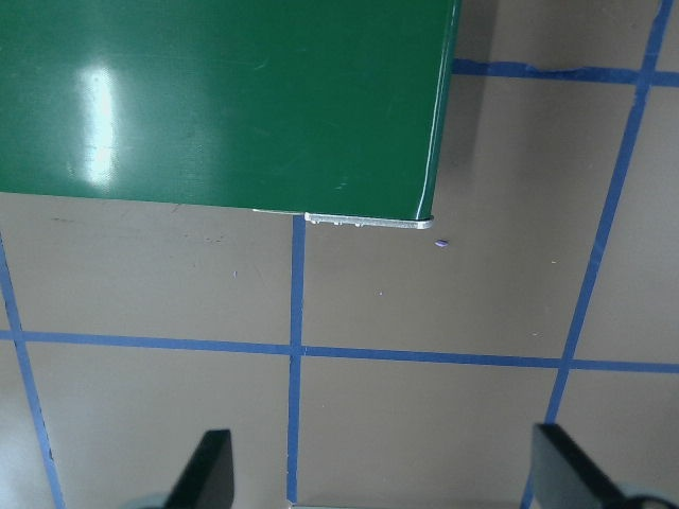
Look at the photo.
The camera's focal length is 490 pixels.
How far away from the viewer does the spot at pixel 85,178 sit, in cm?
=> 29.7 cm.
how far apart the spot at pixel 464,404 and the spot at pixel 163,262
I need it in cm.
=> 29.4 cm.
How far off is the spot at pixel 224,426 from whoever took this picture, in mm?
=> 466 mm.
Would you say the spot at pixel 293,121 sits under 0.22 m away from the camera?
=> No.
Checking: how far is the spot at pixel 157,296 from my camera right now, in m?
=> 0.412 m.
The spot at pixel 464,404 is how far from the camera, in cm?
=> 45.2 cm.
